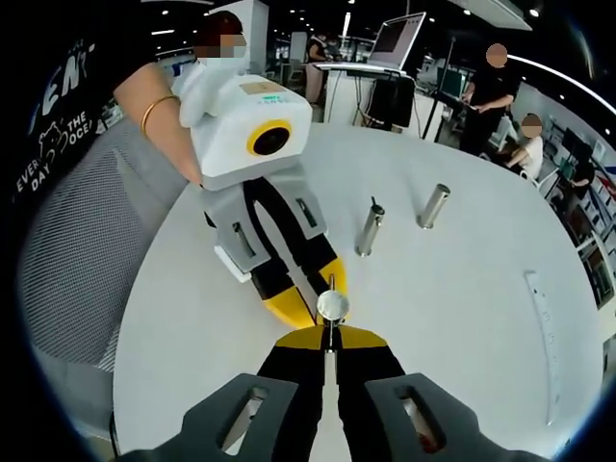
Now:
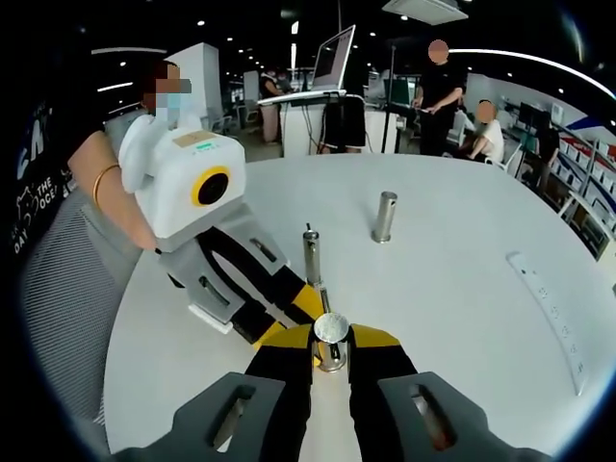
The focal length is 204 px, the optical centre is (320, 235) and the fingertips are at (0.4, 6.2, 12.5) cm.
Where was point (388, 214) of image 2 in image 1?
[438, 204]
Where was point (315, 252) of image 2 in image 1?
[378, 226]
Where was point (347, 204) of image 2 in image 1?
[396, 184]
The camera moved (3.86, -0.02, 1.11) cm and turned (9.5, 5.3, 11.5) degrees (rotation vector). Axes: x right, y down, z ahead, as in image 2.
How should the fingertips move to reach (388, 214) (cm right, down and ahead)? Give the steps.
Same point in image 1: (438, 204)
Lens distortion: too large to triangulate
Depth ~ 22.8 cm
Right of the camera ~ 7.9 cm
Down from the camera ~ -2.5 cm
Offset = (right, down, depth) - fingertips = (7.9, -2.5, 22.8) - (0.4, 6.2, 12.5) = (7.5, -8.7, 10.3) cm
Between the fingers? no
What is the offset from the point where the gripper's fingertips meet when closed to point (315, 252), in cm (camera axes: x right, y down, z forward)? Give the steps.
Same point in image 1: (378, 226)
Lens distortion: small
Without the rotation = (378, 226) rotated by (-9.5, -5.3, -11.5) degrees = (359, 250)
Shift in x = 359 - 315 = 44 px
Pixels from centre = 359 - 320 = 39 px
Depth = (focal length * move right - pixels from centre * move ahead) / shift = (204 * 3.86 - 39 * 1.11) / 44 = (787.44 - 43.29) / 44 = 744.15 / 44 = 16.9 cm
Right of the camera = (x - centre x) * depth / focal length = (315 - 320) * 16.9 / 204 = -0.4 cm
Down from the camera = (y - centre y) * depth / focal length = (252 - 235) * 16.9 / 204 = 1.4 cm
Offset = (right, down, depth) - fingertips = (-0.4, 1.4, 16.9) - (0.4, 6.2, 12.5) = (-0.8, -4.8, 4.4) cm
Between the fingers? no
